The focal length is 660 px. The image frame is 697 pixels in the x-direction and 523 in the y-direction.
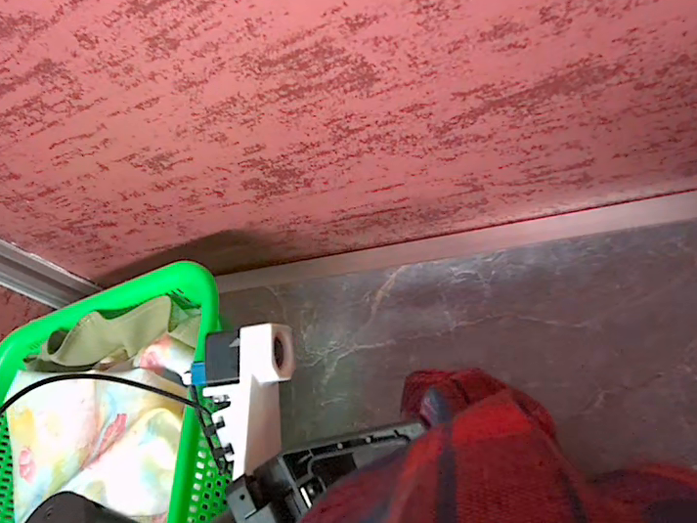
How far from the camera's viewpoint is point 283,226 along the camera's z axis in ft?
1.979

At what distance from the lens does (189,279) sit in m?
0.574

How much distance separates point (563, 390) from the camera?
42.7 cm

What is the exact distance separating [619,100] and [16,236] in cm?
65.9

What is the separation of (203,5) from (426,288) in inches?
10.53

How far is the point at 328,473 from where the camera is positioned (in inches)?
13.87

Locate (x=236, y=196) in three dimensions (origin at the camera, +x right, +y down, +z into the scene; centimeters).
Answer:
(-9.4, -5.4, 56.6)

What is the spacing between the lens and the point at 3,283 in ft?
2.619

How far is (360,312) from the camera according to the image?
1.857 ft

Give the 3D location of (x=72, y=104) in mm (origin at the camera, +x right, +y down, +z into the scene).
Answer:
(-198, -108, 483)

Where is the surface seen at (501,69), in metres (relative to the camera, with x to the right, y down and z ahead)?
(0.088, -0.102, 0.366)

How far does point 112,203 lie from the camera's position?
630mm

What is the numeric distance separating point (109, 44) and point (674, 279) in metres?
0.379

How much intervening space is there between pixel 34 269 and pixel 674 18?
741 millimetres

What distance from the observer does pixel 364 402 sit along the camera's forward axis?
1.727ft

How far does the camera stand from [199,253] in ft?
2.291

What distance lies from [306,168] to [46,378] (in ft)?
1.208

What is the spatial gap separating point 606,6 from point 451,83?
0.327 ft
